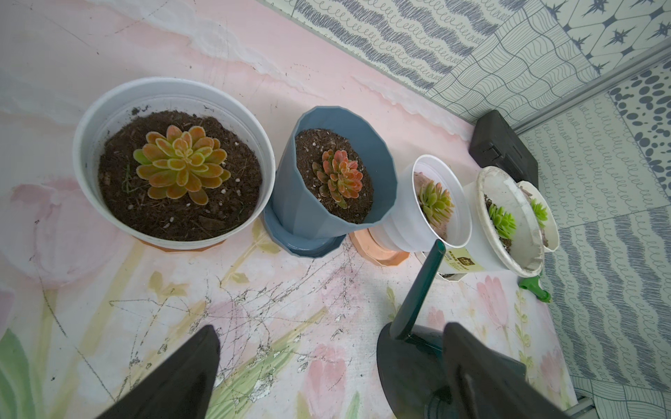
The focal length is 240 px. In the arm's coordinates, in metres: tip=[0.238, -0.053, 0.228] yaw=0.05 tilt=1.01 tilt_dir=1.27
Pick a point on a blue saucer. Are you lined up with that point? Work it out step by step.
Blue saucer: pixel (306, 248)
Where the gripper would land if lowered straight down: (241, 329)
Gap right in the picture ≈ 0.071 m
Gap up in the picture ≈ 0.095 m
Picture right, in the arm's axes = (cos(yaw), sin(yaw)) = (cos(0.05), sin(0.05)) = (0.999, 0.050)
Picture up, in the arm's axes = (-sin(yaw), cos(yaw)) = (-0.050, 0.999)
Move = gap right × picture right + gap up × picture up = 0.071 × (0.999, 0.050) + 0.095 × (-0.050, 0.999) = (0.066, 0.098) m
Goal = tip + move = (0.238, -0.053) + (0.066, 0.098) = (0.304, 0.045) m
Length of the move = √(0.066² + 0.098²) = 0.118 m
Lined up (within 0.02 m)? 0.118 ≥ 0.02, so no
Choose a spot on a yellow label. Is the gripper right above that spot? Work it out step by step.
Yellow label: pixel (460, 259)
Where the gripper would land if lowered straight down: (241, 329)
Gap right in the picture ≈ 0.321 m
Gap up in the picture ≈ 0.093 m
Picture right, in the arm's axes = (cos(yaw), sin(yaw)) = (cos(0.05), sin(0.05)) = (0.999, 0.050)
Picture up, in the arm's axes = (-sin(yaw), cos(yaw)) = (-0.050, 0.999)
Move = gap right × picture right + gap up × picture up = 0.321 × (0.999, 0.050) + 0.093 × (-0.050, 0.999) = (0.316, 0.109) m
Goal = tip + move = (0.238, -0.053) + (0.316, 0.109) = (0.554, 0.056) m
Length of the move = √(0.316² + 0.109²) = 0.334 m
Lined up (within 0.02 m)? 0.334 ≥ 0.02, so no
